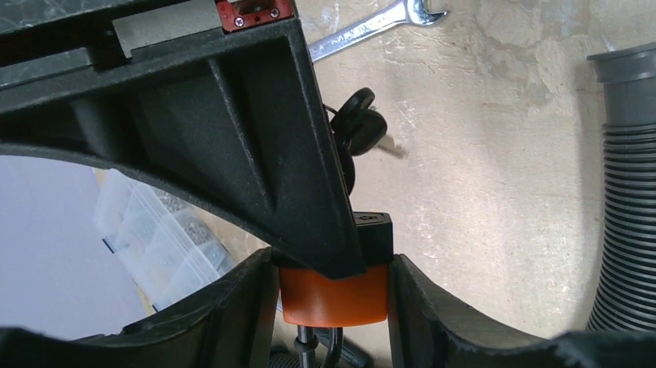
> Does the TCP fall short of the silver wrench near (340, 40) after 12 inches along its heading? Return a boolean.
false
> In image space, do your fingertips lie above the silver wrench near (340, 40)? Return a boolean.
false
